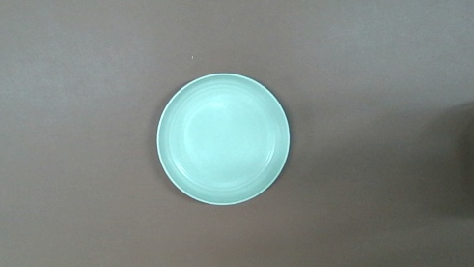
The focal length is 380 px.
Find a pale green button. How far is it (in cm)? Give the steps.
Position in the image: (223, 128)
Opposite edges: (157, 139), (289, 139)
Size in the image = 289 - 157 = 132 px
True size ≈ 18.4 cm
Distance from the camera = focal length × true size / size in the image = 380 × 18.4 / 132 = 53.0 cm
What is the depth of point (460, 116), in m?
0.52
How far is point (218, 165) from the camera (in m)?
0.55
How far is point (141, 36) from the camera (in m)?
0.52
